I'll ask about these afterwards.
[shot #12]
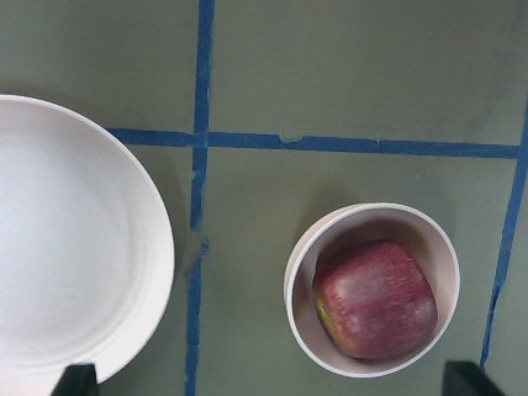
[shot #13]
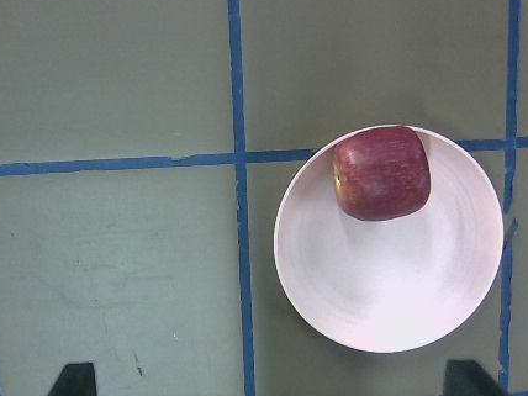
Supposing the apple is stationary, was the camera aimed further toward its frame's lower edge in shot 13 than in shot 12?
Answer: yes
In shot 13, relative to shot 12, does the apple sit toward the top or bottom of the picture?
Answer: top
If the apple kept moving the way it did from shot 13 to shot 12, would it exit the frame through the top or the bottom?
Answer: the bottom
